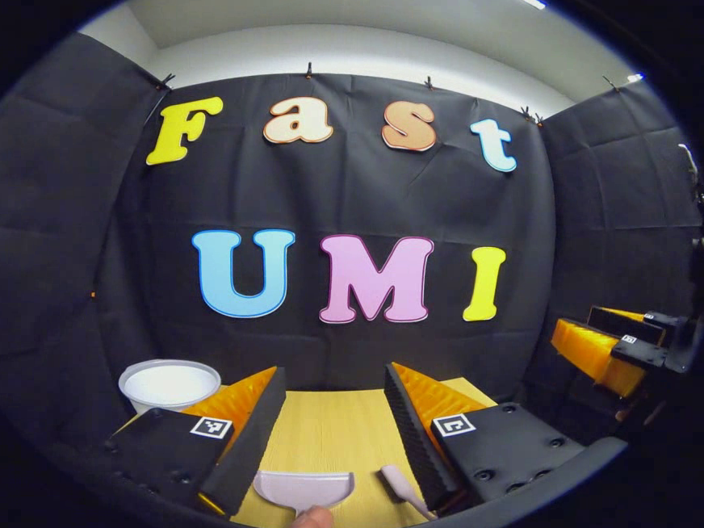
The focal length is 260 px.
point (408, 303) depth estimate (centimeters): 57
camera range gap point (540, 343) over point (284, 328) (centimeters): 10
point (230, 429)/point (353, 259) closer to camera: point (230, 429)
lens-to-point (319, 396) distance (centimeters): 55
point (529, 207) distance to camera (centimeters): 58
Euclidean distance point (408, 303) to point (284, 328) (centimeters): 28
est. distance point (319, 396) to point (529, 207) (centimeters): 79
